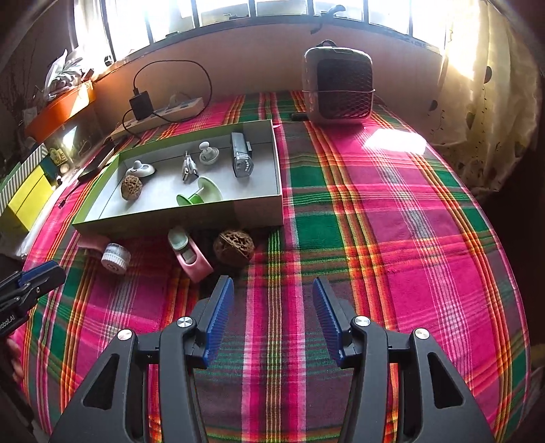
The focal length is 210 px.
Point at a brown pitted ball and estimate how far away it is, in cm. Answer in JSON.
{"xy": [233, 246], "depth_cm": 14.4}
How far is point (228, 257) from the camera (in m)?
0.146
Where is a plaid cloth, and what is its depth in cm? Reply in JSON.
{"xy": [402, 242], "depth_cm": 15.9}
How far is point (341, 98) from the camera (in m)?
0.256
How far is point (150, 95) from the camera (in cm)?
43.3
